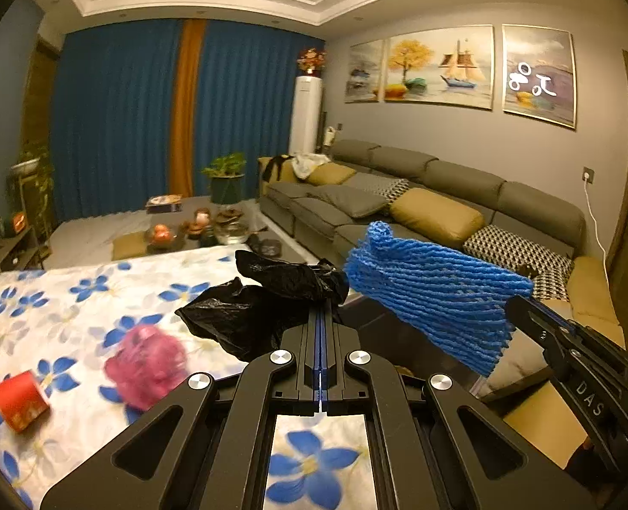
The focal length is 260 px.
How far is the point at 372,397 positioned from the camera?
6.5cm

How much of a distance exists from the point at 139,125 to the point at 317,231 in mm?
2411

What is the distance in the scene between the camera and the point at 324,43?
9.161 feet

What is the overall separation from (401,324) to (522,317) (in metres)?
0.374

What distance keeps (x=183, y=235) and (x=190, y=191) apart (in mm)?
2038

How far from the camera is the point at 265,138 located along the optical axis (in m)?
3.074

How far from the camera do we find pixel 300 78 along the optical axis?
2.719 metres

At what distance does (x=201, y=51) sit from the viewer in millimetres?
2133

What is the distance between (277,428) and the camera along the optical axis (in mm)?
234

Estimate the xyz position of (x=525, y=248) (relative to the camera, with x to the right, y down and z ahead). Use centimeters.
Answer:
(109.4, -2.0, 101.9)

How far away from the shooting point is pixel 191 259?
0.536m

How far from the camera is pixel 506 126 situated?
1297 mm

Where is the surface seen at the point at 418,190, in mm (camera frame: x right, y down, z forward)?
(762, -466, 1744)

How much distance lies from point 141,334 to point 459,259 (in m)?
0.304

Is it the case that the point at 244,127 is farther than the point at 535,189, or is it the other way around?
the point at 244,127

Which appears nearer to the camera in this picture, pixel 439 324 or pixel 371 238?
pixel 439 324

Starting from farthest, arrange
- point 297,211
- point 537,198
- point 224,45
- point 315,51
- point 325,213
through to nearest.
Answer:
point 315,51 → point 224,45 → point 297,211 → point 325,213 → point 537,198

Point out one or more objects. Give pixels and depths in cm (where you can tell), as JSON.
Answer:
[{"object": "crumpled black plastic bag", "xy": [258, 300], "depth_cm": 13.3}, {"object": "flowered tablecloth", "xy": [57, 313]}, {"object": "blue net", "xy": [434, 300]}, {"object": "red paper cup", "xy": [19, 400]}, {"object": "low coffee table", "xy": [290, 253], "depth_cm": 114.3}]
